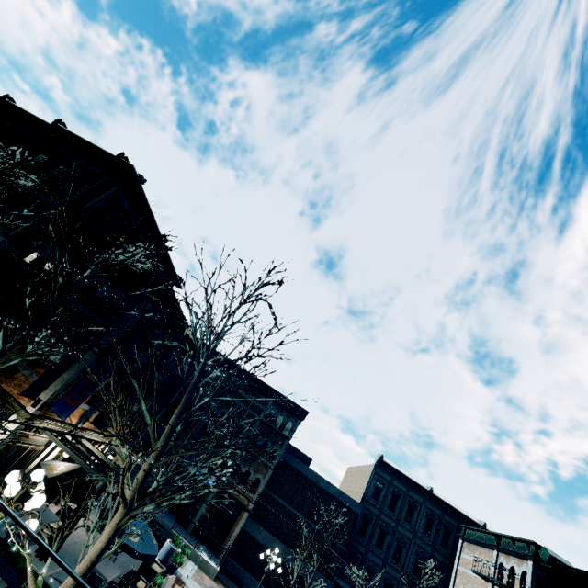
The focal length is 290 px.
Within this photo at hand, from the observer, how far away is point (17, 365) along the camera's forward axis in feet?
35.3

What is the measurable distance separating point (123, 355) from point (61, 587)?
7109 mm

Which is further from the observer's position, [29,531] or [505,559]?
[505,559]

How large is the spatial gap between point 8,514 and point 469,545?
30.9m

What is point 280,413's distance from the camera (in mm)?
26531

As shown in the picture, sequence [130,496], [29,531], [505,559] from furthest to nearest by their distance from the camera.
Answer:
[505,559], [130,496], [29,531]

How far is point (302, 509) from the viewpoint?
24875 mm

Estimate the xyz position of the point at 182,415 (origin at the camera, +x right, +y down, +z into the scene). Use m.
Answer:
(-2.50, 2.72, 6.58)

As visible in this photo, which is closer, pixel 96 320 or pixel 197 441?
pixel 197 441

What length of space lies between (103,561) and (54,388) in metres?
6.78

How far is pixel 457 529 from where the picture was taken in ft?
85.7

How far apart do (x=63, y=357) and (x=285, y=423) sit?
65.1ft

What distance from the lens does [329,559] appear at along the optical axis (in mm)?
23484

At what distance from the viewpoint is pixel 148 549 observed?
423 inches

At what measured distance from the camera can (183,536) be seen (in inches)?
798

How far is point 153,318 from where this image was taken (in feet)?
40.6

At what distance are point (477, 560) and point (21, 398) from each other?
95.8 ft

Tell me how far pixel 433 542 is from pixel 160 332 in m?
29.2

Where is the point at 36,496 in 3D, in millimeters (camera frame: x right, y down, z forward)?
(-5235, 4116, 5973)

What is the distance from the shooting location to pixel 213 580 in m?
18.8

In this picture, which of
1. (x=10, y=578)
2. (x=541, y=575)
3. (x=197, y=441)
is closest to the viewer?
(x=197, y=441)

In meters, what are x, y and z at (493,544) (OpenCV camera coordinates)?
(13.50, 16.91, 19.86)

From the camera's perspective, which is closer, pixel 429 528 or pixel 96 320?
pixel 96 320
